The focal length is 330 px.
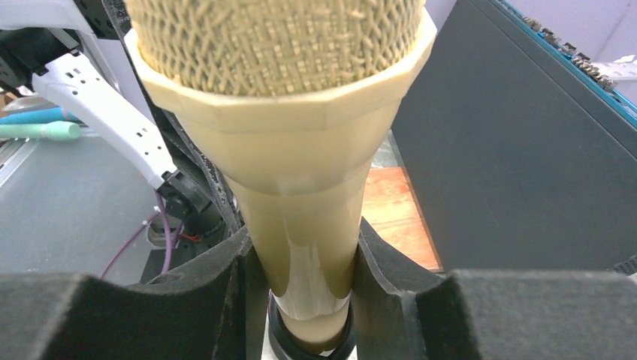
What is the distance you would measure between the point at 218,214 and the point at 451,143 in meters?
0.39

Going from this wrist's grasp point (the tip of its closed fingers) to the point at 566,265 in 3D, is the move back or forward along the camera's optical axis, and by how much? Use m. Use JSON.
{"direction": "forward", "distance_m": 0.162}

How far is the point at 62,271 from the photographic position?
52.6cm

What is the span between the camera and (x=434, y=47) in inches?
22.33

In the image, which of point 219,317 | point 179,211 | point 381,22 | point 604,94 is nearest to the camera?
point 381,22

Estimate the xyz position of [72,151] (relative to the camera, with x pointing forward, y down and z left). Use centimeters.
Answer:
(73.3, -6.2, 57.3)

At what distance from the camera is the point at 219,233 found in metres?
0.55

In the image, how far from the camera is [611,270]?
276mm

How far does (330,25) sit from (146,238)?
615mm

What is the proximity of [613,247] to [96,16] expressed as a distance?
0.47 m

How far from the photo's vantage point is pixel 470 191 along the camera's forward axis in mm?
447

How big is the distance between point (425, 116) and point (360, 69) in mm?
555

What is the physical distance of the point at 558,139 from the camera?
334 millimetres

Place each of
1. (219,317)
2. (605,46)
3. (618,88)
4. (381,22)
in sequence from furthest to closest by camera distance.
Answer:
1. (605,46)
2. (618,88)
3. (219,317)
4. (381,22)

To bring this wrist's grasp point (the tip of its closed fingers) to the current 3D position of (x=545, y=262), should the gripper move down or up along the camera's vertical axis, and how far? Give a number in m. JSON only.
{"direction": "down", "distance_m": 0.068}

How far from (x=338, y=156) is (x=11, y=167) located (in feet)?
3.09

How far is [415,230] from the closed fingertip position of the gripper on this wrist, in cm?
42.9

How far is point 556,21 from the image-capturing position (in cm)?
60.0

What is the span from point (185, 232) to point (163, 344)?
0.52m

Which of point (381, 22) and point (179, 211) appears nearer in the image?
point (381, 22)

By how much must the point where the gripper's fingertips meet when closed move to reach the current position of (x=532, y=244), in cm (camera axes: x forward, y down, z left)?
(19.9, 5.2, -23.0)

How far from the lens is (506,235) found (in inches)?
15.04

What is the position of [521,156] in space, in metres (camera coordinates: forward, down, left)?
(0.376, -0.026, -0.229)

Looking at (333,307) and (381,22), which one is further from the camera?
(333,307)

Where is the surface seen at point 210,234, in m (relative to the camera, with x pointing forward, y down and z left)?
(0.539, 0.093, 0.189)

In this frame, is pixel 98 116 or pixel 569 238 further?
pixel 98 116

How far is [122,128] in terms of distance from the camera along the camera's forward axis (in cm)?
42.6
